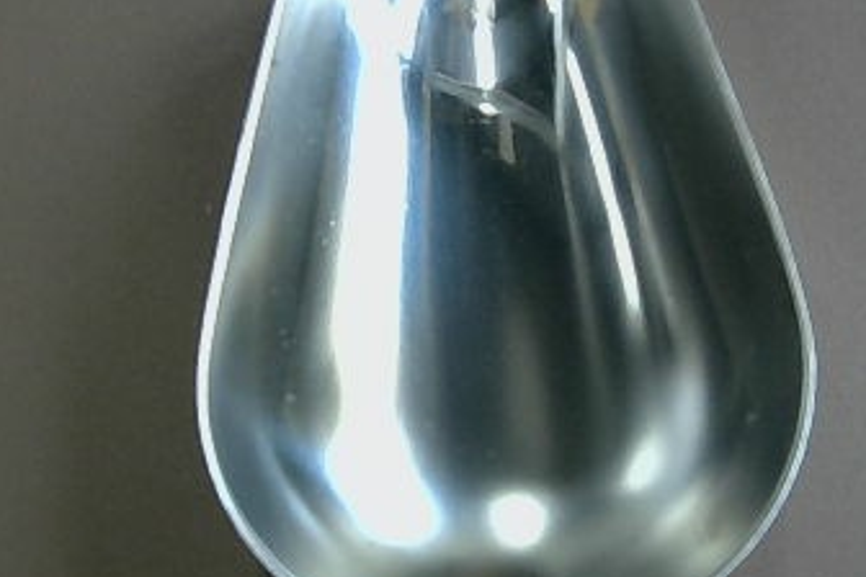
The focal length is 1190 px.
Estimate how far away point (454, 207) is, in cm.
21.5
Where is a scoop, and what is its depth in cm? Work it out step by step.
Position in the image: (509, 392)
Edges: (211, 473), (805, 431)
Span in the image = sqrt((805 - 211)**2 + (473 - 431)**2) = 595 px
True span ~ 9.6 cm
Distance = focal length * true span / span in the image = 1190 * 9.6 / 595 = 19.2 cm
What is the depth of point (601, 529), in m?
0.200
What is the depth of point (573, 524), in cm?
20.2
